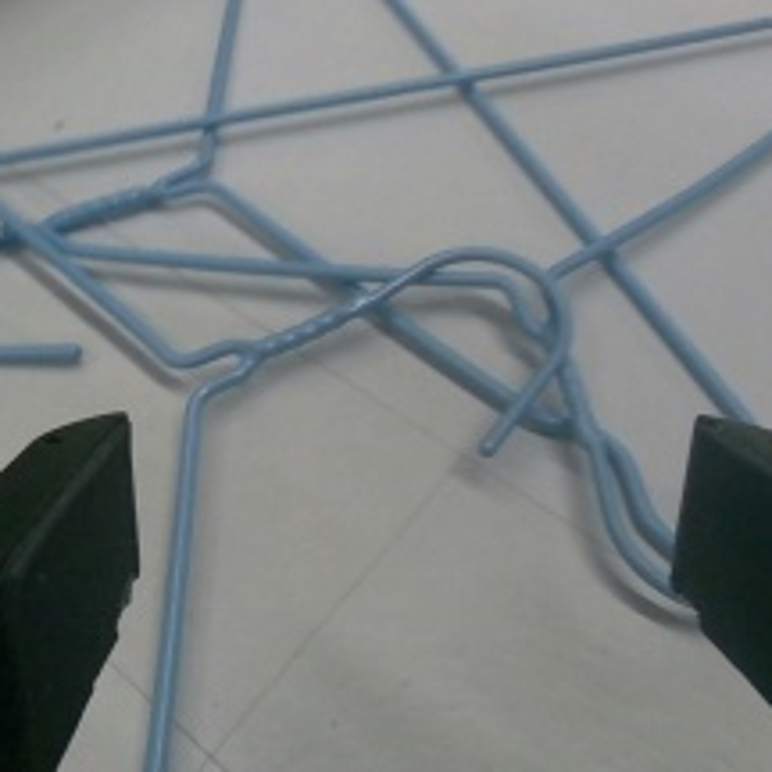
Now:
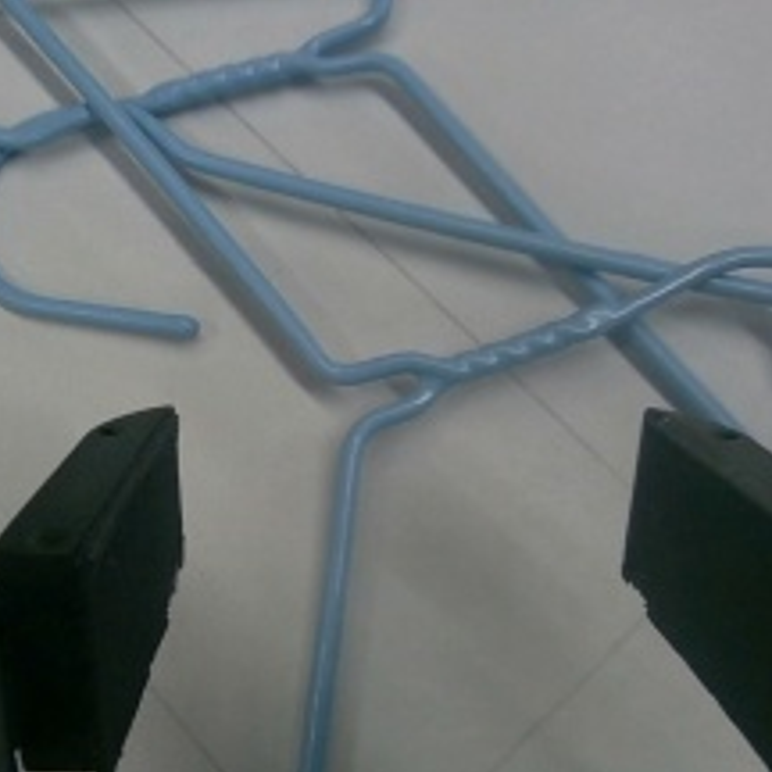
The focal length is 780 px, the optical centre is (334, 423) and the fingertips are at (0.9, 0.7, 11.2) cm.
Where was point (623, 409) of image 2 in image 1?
[393, 368]
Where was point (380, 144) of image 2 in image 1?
[209, 235]
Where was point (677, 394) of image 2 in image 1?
[428, 354]
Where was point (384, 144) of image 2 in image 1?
[211, 235]
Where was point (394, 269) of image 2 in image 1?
[222, 307]
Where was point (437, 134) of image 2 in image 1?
[247, 222]
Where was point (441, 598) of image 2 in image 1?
[269, 509]
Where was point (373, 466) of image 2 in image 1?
[213, 427]
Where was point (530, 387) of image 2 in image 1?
[327, 365]
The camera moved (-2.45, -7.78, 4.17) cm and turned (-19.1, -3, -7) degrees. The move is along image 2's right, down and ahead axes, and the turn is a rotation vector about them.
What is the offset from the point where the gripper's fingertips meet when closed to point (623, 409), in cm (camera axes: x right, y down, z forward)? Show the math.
Match in image 1: (393, 368)
Lens distortion: small
Without the rotation = (393, 368) rotated by (19.1, 3, 7) degrees = (465, 101)
Shift in y = 101 - 409 = -308 px
Pixels from centre = 101 - 423 = -322 px
Depth = (focal length × move down - pixels from centre × move ahead) / shift = (780 × (-7.78) - (-322) × 4.17) / (-308) = (-6068.4 - (-1342.74)) / (-308) = -4725.66 / (-308) = 15.3 cm
Right of the camera = (x - centre x) × depth / focal length = (623 - 334) × 15.3 / 780 = 5.7 cm
Down from the camera = (y - centre y) × depth / focal length = (409 - 423) × 15.3 / 780 = -0.3 cm
Offset = (right, down, depth) - fingertips = (5.7, -0.3, 15.3) - (0.9, 0.7, 11.2) = (4.8, -1.0, 4.1) cm
Would the fingertips close on that exact spot? no
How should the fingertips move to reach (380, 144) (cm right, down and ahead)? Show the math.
Match in image 1: (209, 235)
Lens distortion: small
Without the rotation = (209, 235) rotated by (19.1, 3, 7) degrees = (280, -88)
Shift in y = -88 - 144 = -232 px
Pixels from centre = -88 - 423 = -511 px
Depth = (focal length × move down - pixels from centre × move ahead) / shift = (780 × (-7.78) - (-511) × 4.17) / (-232) = (-6068.4 - (-2130.87)) / (-232) = -3937.53 / (-232) = 17.0 cm
Right of the camera = (x - centre x) × depth / focal length = (380 - 334) × 17.0 / 780 = 1.0 cm
Down from the camera = (y - centre y) × depth / focal length = (144 - 423) × 17.0 / 780 = -6.1 cm
Offset = (right, down, depth) - fingertips = (1.0, -6.1, 17.0) - (0.9, 0.7, 11.2) = (0.1, -6.8, 5.8) cm
Would the fingertips close on that exact spot? no
